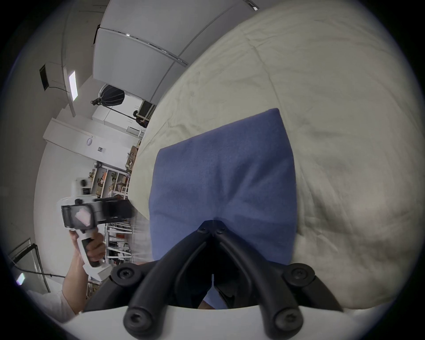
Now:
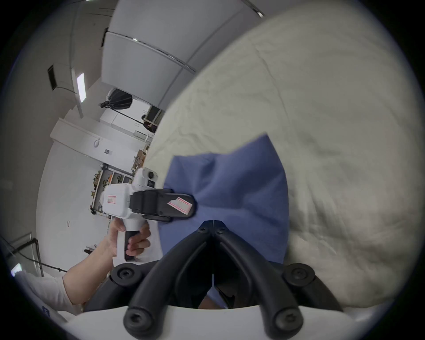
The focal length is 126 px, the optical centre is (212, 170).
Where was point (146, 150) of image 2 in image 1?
[139, 145]
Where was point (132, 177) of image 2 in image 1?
[126, 174]
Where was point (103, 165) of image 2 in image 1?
[97, 163]
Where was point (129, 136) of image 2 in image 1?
[121, 133]
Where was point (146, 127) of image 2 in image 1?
[139, 122]
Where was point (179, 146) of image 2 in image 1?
[168, 138]
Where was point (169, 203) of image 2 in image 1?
moved
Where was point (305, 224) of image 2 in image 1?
[300, 217]
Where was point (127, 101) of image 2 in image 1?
[119, 97]
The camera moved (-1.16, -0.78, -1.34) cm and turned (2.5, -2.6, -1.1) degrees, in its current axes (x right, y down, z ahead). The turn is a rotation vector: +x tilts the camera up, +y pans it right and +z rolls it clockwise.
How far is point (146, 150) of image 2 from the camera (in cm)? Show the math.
Match in image 1: (139, 145)
Lens distortion: too large to triangulate
Estimated depth ≈ 409.7 cm
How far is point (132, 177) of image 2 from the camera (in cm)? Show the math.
Match in image 1: (126, 174)
Lens distortion: too large to triangulate
Estimated depth ≈ 485.2 cm
